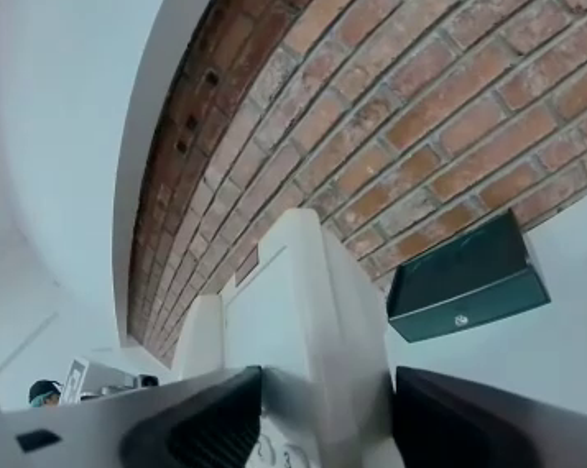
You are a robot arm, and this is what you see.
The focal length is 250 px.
**Question:** Work out how far the spot at x=372, y=112 is from the camera's viewpoint. Roughly is fine.
**Answer:** 0.38 m

**Question:** Tell me the distance between the camera and the spot at x=120, y=107. Roughly is fine.
**Answer:** 0.43 m

**Question:** Tell me if the spot at x=158, y=289 is beyond 0.46 m from the camera. True or false?
**Answer:** true

**Question:** Estimate the camera's range to the spot at x=186, y=284. Roughly is fine.
**Answer:** 0.96 m

**Question:** What's the z-distance of the spot at x=318, y=115 from the camera? Roughly is fine.
**Answer:** 0.42 m

